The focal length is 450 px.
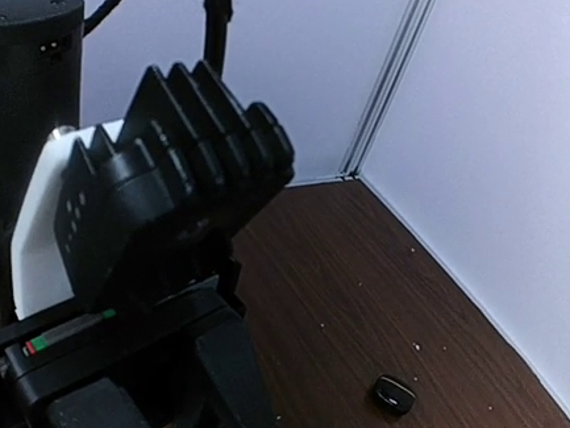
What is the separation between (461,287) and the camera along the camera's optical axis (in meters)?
0.720

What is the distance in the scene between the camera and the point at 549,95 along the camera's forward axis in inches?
22.65

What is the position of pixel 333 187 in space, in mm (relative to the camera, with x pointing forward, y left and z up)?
(840, -92, 50)

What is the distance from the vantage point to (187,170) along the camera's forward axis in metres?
0.064

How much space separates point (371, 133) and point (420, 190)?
16.0 centimetres

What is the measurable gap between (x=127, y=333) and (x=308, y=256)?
0.561 metres

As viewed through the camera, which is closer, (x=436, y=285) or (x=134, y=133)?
(x=134, y=133)

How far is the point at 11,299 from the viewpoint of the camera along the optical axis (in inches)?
5.37

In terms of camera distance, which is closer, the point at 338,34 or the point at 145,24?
the point at 145,24

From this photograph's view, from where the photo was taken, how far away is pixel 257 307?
1.850ft

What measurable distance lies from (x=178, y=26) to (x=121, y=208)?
0.564 metres

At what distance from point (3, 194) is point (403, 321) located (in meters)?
0.575

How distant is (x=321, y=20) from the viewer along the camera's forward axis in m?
0.665

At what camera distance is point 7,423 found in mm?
101

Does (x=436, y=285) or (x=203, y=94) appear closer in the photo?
(x=203, y=94)

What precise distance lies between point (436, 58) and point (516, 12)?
0.581 ft

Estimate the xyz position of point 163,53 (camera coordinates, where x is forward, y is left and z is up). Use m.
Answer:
(0.567, 0.164, 0.219)

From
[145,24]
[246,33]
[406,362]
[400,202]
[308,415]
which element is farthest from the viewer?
[400,202]

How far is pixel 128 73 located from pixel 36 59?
1.564 feet

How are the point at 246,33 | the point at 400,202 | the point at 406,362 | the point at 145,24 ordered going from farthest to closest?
the point at 400,202
the point at 246,33
the point at 406,362
the point at 145,24

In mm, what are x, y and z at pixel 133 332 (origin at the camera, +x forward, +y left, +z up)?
(118, 43, -33)

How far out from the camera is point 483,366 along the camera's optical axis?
588 millimetres

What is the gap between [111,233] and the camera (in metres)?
0.067
